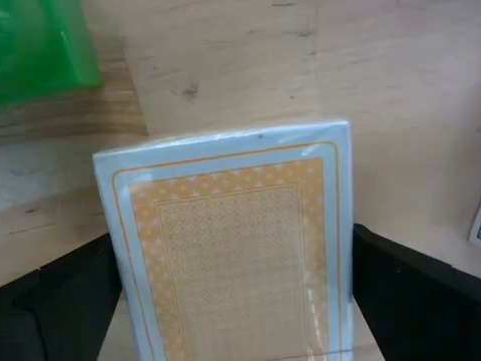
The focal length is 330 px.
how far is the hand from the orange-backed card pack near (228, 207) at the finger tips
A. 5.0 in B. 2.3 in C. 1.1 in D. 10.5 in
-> C.
